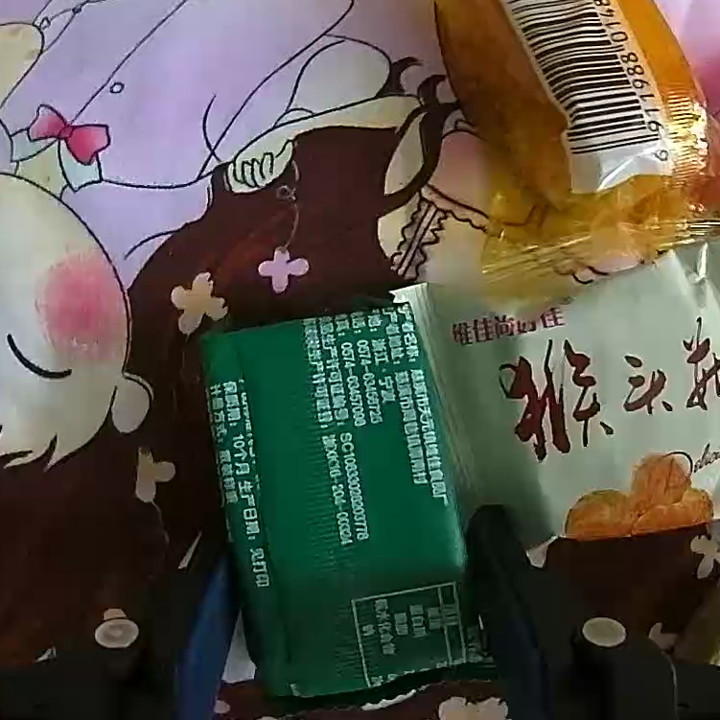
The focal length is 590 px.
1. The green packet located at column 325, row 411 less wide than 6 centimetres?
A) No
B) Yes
B
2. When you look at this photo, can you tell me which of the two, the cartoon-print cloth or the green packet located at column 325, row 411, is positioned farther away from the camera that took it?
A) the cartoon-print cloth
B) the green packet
A
